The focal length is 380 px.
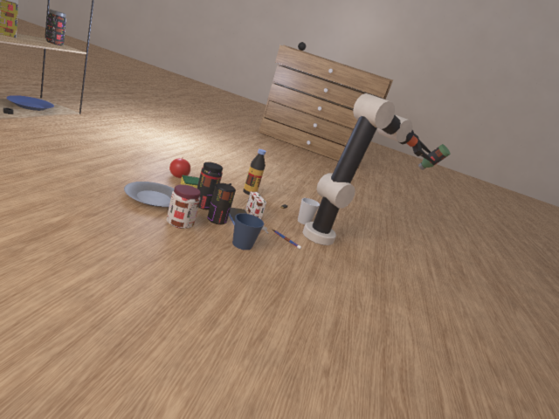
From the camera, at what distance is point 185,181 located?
1398 millimetres

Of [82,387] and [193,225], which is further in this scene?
[193,225]

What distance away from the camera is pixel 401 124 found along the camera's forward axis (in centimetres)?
142.1

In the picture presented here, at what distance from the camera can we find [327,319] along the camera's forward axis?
93.0 cm

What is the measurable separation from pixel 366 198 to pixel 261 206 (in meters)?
0.901

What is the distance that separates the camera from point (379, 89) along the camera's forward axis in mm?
2429

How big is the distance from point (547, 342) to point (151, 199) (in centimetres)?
130.8

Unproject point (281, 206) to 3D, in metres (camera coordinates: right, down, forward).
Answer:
(0.009, -0.012, 1.539)

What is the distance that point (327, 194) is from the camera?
1282 millimetres

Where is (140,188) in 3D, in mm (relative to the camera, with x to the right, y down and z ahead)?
(-466, -72, 1282)

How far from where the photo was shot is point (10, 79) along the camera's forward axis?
2.091 metres

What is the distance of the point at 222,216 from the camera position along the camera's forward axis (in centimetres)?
121.7

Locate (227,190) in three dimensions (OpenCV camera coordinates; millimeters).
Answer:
(-161, -58, 1186)

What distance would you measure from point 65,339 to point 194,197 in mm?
531

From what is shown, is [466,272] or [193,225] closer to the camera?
[193,225]

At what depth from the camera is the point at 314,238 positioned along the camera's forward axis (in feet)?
4.329

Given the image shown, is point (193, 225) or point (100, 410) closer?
point (100, 410)

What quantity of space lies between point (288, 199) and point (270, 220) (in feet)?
0.972

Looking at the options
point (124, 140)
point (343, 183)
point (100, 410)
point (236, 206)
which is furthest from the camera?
point (124, 140)

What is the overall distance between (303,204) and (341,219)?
0.274 meters

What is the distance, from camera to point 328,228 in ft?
4.370

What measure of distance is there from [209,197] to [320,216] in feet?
1.254

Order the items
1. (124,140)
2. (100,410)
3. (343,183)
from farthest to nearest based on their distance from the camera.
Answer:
1. (124,140)
2. (343,183)
3. (100,410)
